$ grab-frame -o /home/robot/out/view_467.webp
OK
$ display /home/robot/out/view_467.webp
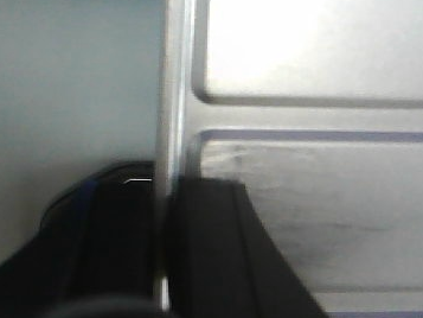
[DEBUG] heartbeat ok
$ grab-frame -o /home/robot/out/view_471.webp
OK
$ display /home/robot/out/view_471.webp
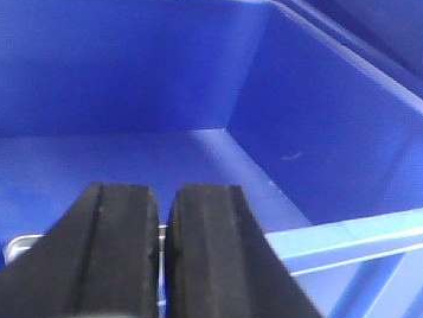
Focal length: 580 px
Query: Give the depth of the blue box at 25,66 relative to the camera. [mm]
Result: Approx. 535mm.
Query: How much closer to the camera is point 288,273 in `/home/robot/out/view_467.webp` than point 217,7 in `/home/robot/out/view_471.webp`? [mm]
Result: 509mm.
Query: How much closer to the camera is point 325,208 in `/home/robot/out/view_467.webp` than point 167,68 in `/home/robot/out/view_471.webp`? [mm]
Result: 470mm.
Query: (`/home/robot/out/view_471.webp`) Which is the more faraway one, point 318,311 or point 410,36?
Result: Point 410,36.
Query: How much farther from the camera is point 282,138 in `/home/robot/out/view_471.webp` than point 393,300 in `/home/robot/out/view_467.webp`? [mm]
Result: 493mm.
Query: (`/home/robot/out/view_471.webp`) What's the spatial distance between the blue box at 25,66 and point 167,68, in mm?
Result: Approx. 152mm.
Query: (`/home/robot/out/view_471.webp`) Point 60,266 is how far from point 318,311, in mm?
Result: Approx. 36mm.
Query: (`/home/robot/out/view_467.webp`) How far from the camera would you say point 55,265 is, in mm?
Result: Approx. 83mm.
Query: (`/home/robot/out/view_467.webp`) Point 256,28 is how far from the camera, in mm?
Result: Approx. 129mm.
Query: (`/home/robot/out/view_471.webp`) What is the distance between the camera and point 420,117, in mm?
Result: Approx. 509mm.
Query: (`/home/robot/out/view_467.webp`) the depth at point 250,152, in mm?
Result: Approx. 136mm.
